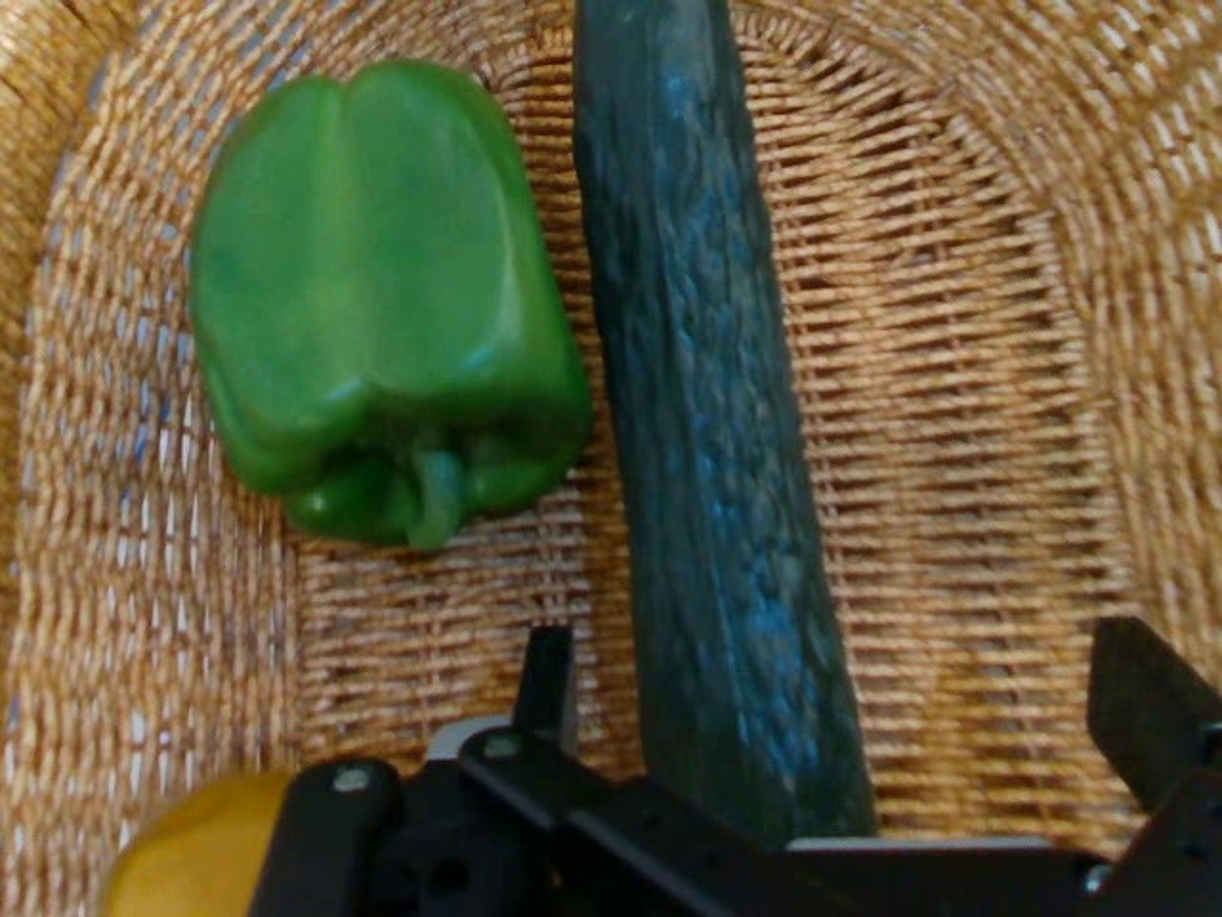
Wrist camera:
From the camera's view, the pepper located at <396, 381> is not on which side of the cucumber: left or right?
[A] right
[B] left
[A] right
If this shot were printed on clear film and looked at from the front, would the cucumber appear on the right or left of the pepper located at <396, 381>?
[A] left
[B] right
[B] right
